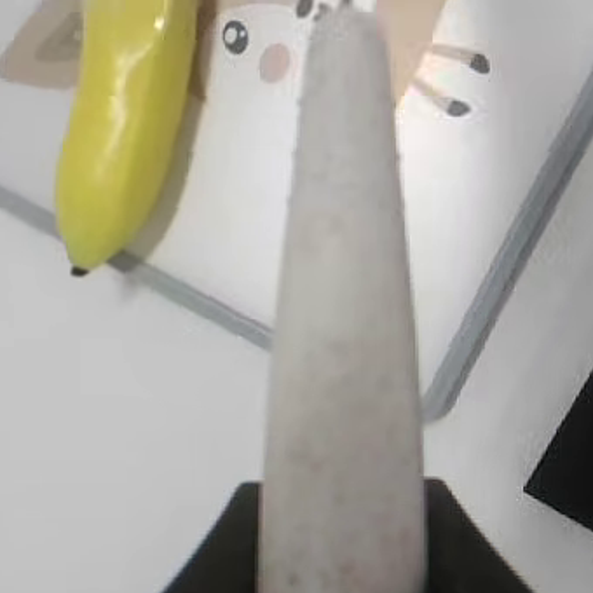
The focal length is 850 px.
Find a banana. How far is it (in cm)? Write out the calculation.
Position in the image: (142, 27)
Edge pixels: (70, 119), (177, 135)
Size in pixels = sqrt((177 - 70)^2 + (135 - 119)^2) = 108 px
True size: about 3.5 cm
Depth = focal length * true size / size in pixels = 850 * 3.5 / 108 = 27.5 cm
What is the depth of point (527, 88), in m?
0.280
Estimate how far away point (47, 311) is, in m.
0.338
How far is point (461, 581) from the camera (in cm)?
8.9
